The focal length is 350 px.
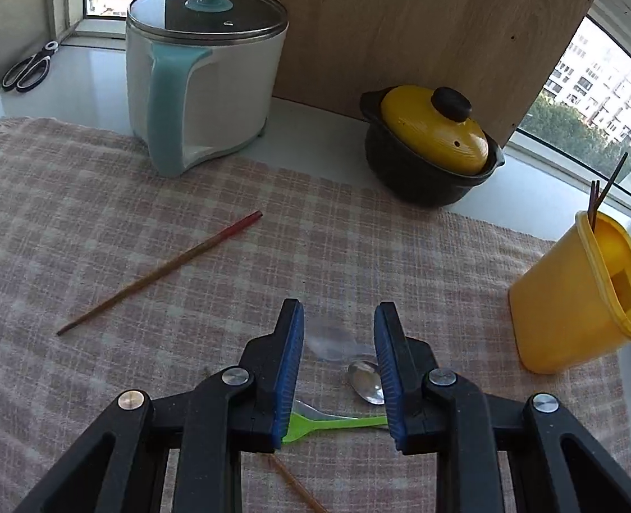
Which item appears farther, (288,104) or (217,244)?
(288,104)

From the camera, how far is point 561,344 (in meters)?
0.269

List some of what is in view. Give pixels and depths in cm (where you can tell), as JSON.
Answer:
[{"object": "green utensil", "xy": [335, 423], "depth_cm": 24.7}, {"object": "teal handle", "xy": [167, 107], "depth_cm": 23.5}, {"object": "yellow lid", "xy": [425, 144], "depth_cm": 33.4}, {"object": "metal spoon", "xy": [366, 380], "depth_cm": 27.5}, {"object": "clear plastic spoon", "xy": [335, 344]}]

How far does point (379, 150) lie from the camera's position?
1.220ft

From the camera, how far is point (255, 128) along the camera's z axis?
1.183 feet

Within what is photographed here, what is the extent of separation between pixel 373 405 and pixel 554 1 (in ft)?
1.721

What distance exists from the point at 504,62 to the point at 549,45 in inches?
3.06

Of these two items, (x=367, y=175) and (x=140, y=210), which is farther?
(x=367, y=175)

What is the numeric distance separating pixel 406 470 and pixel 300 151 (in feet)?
1.161

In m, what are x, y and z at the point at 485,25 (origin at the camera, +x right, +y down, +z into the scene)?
(0.217, -0.293, 0.331)

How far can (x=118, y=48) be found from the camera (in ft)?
1.401

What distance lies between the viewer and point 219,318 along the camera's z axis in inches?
10.73

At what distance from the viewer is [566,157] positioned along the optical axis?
59.7 centimetres

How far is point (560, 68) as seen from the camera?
44.3 centimetres

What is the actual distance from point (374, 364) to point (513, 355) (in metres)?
0.169

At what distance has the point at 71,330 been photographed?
226 millimetres

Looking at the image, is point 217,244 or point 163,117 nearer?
point 163,117

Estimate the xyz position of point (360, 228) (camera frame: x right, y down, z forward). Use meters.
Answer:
(0.047, -0.029, 0.359)
